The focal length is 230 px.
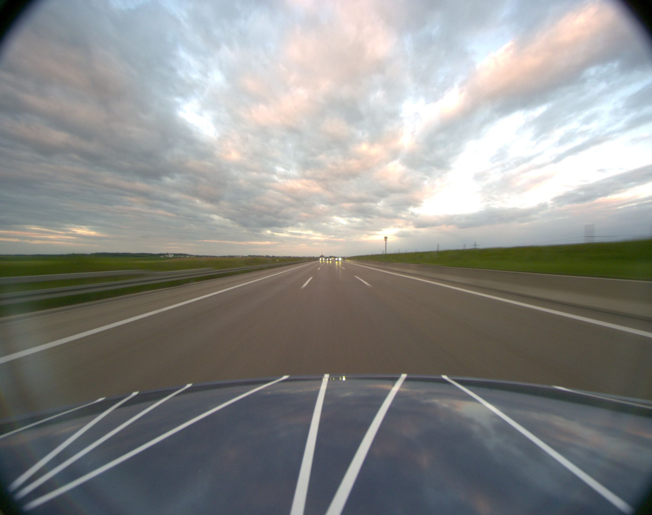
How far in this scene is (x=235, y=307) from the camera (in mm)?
7968

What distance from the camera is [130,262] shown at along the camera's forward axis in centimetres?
1481

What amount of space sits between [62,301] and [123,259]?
8031 mm

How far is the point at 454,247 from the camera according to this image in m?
60.7

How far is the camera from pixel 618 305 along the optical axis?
5.50 meters

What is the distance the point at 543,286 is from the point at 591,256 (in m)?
29.7

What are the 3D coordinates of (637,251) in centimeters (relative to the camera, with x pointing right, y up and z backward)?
(3126, 90, -2307)

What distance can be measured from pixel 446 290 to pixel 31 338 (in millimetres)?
13422

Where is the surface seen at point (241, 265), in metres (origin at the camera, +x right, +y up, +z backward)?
(-10.30, -0.62, -27.39)

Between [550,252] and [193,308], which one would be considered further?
[550,252]

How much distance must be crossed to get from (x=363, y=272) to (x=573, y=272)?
49.2 ft

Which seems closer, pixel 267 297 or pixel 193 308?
pixel 193 308

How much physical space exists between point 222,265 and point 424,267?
20231mm

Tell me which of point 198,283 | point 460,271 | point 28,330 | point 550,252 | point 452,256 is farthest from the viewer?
point 452,256

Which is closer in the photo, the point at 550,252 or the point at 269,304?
the point at 269,304

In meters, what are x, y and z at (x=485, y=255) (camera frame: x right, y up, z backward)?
(30.50, 0.85, -44.11)

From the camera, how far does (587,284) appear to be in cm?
628

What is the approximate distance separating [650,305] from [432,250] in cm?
7139

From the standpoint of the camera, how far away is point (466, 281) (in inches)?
456

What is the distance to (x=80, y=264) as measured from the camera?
1142cm

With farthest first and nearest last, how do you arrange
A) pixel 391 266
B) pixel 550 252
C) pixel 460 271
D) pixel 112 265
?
1. pixel 550 252
2. pixel 391 266
3. pixel 112 265
4. pixel 460 271

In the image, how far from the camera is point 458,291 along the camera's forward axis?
1028cm

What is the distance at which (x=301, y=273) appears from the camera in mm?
24558
